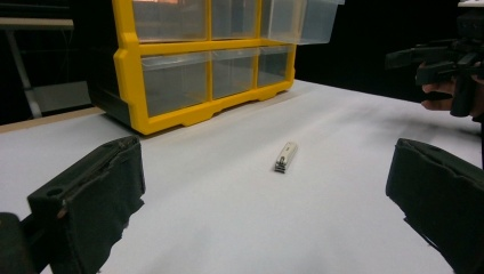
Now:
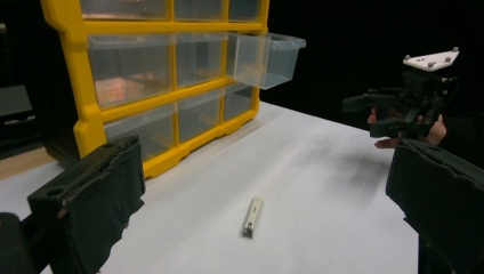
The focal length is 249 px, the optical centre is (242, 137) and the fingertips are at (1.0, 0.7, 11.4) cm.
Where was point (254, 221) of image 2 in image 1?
[287, 157]
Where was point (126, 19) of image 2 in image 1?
out of view
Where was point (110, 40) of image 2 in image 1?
out of view
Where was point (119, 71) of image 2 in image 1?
[157, 13]
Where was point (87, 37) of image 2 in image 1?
out of view
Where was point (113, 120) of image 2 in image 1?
[150, 55]
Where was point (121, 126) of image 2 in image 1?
[157, 62]
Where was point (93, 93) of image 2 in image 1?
[132, 21]
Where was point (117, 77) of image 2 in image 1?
[155, 16]
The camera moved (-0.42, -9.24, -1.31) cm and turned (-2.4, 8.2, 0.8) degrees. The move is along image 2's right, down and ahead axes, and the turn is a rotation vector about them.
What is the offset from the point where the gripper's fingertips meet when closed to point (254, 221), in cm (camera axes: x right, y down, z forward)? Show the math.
Match in image 1: (287, 157)
Lens distortion: small
Without the rotation = (287, 157) rotated by (2.4, -8.2, -0.8) degrees = (251, 146)
Shift in y = 146 − 221 = -75 px
Pixels from centre = 146 − 137 = 9 px
Depth = (focal length × move down − pixels from centre × move ahead) ÷ shift = (249 × (-9.24) − 9 × (-1.31)) ÷ (-75) = (-2300.76 − (-11.79)) ÷ (-75) = -2288.97 ÷ (-75) = 30.5 cm
Right of the camera = (x − centre x) × depth ÷ focal length = (254 − 242) × 30.5 ÷ 249 = 1.5 cm
Down from the camera = (y − centre y) × depth ÷ focal length = (221 − 137) × 30.5 ÷ 249 = 10.3 cm
From the fingertips = (right, down, depth) − fingertips = (1.5, 10.3, 30.5) − (1.0, 0.7, 11.4) = (0.5, 9.6, 19.1) cm
Would the fingertips close on that exact spot? no
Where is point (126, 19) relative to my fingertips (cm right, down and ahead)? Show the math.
Match in image 1: out of view, so can't triangulate
Estimated depth ≈ 28.2 cm
Right of the camera ≈ -13.3 cm
Down from the camera ≈ -13.5 cm
From the fingertips = (right, down, depth) − fingertips = (-13.3, -13.5, 28.2) − (1.0, 0.7, 11.4) = (-14.3, -14.2, 16.8) cm
Would the fingertips close on that exact spot? no
